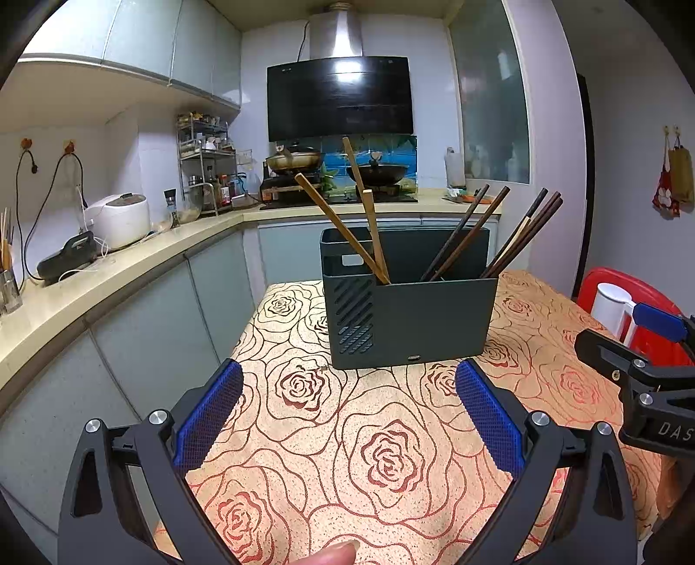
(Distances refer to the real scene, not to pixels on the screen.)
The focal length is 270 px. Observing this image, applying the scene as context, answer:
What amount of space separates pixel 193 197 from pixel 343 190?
887 millimetres

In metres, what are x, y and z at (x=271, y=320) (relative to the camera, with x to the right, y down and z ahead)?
(-0.131, 0.054, 0.453)

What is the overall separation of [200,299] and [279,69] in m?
1.384

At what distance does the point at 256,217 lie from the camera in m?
1.121

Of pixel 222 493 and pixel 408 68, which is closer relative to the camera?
pixel 222 493

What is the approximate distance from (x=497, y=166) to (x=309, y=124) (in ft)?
3.404

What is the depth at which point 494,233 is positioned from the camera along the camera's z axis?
1.093 m

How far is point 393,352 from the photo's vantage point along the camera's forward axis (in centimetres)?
31.9

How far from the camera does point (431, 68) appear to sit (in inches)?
47.86

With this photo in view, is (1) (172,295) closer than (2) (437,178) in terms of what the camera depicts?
Yes

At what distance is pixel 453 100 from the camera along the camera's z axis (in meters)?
1.292

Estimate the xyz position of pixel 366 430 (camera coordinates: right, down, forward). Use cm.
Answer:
(1.9, 14.0, 23.8)

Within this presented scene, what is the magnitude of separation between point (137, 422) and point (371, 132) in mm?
1635

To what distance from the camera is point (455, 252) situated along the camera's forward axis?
0.913ft

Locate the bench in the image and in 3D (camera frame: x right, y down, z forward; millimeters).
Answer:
(391, 456), at (41, 153, 207)

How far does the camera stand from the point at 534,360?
298 millimetres

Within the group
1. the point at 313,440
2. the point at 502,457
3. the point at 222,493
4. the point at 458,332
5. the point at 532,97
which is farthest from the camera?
the point at 532,97

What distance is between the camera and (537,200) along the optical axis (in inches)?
10.02
